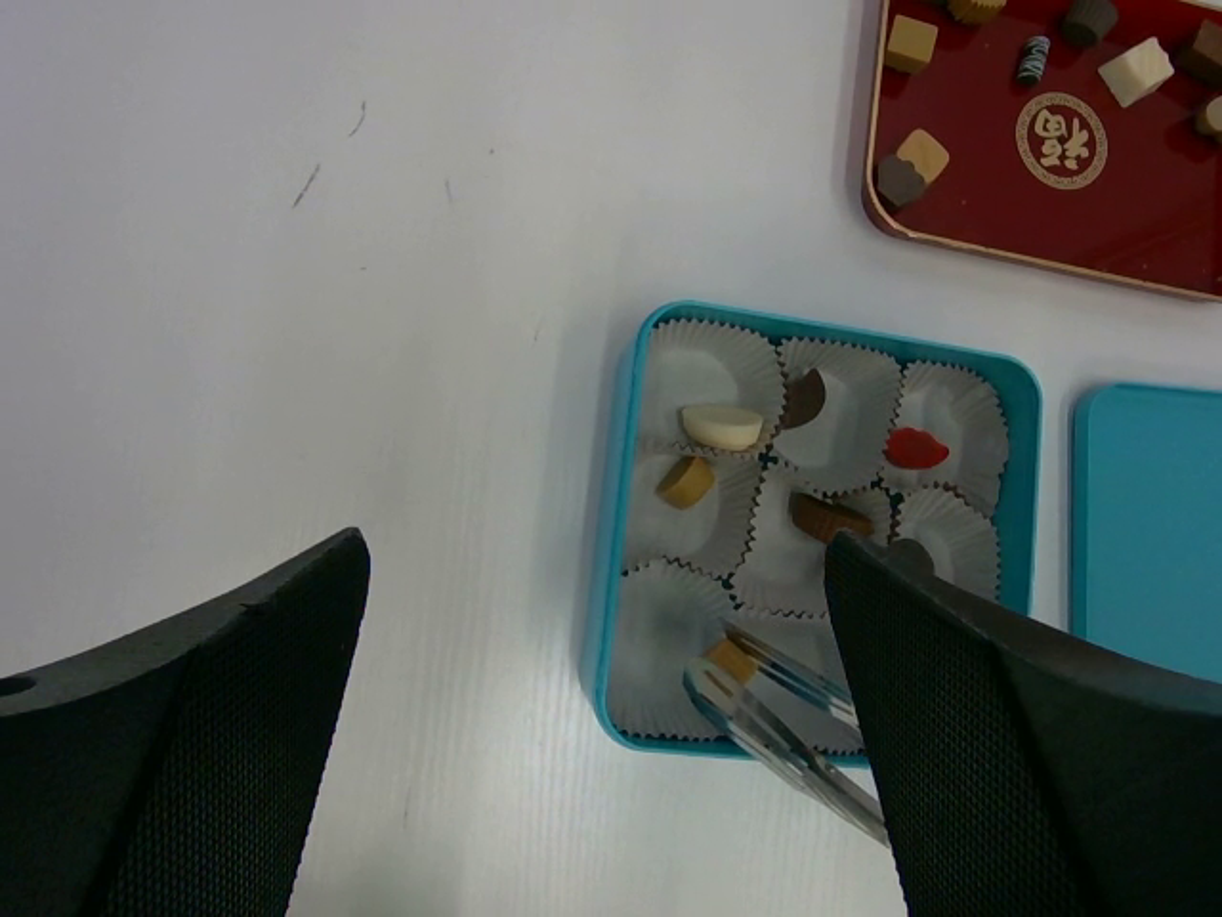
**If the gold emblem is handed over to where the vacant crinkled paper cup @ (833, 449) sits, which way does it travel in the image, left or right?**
left

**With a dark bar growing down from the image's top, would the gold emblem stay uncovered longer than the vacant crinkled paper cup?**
no

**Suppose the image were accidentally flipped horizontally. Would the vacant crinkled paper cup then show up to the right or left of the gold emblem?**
right

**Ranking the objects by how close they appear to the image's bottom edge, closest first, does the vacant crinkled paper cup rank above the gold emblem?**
yes

